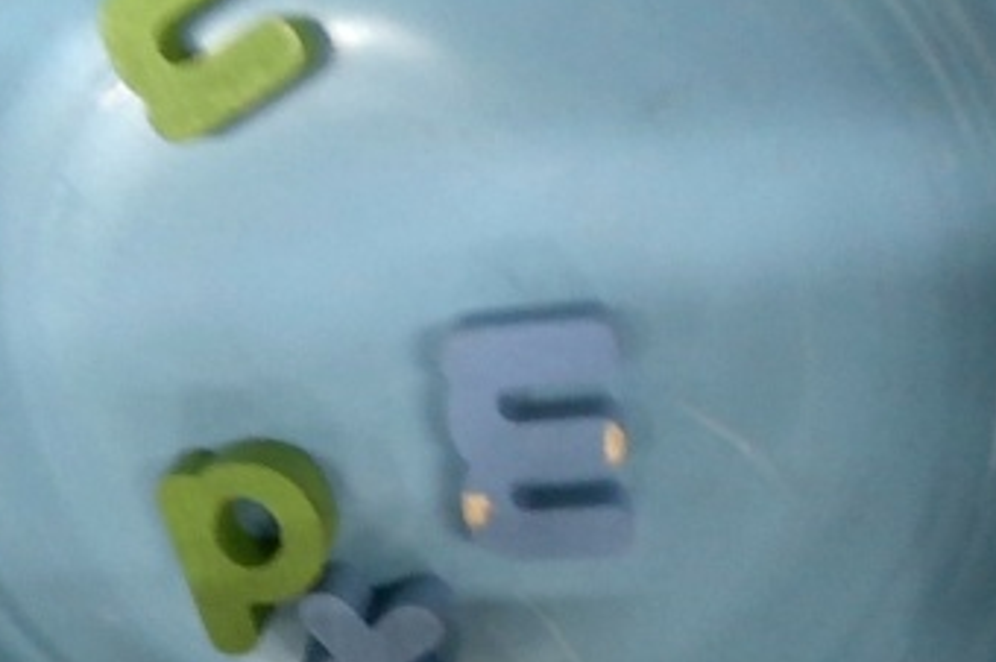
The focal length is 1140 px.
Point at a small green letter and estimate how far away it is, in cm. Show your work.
Location: (244, 511)
Endpoints: (183, 564), (334, 507)
Span in the image = sqrt((334 - 183)**2 + (564 - 507)**2) = 161 px
Physical span ~ 2.5 cm
Distance = focal length * physical span / span in the image = 1140 * 2.5 / 161 = 17.7 cm
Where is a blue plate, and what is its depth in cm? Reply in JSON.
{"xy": [733, 48], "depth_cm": 14.5}
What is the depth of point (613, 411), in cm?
15.8
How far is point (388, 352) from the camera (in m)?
0.166
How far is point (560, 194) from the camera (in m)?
0.155
